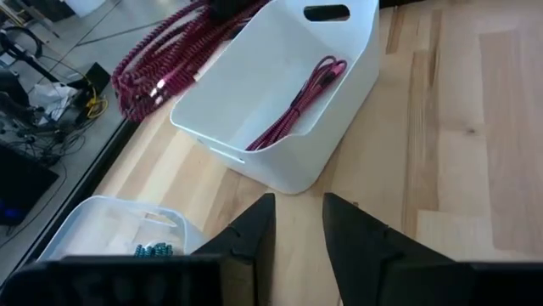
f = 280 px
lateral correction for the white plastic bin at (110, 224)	Left by 0.209 meters.
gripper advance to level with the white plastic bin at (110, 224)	0.185 meters.
